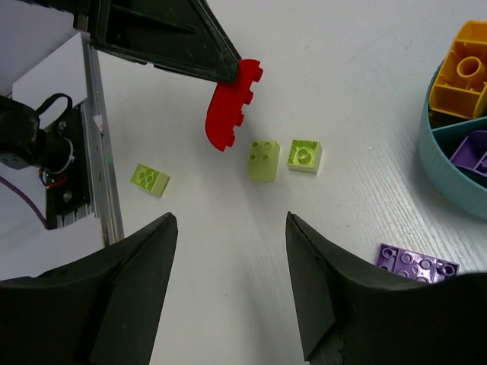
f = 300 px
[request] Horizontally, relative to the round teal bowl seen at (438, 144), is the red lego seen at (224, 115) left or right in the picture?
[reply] left
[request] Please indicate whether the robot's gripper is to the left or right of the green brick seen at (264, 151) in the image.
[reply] left
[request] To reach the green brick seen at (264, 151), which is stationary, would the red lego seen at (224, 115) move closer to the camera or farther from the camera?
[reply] farther
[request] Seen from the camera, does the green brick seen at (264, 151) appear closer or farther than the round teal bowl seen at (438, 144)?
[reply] farther
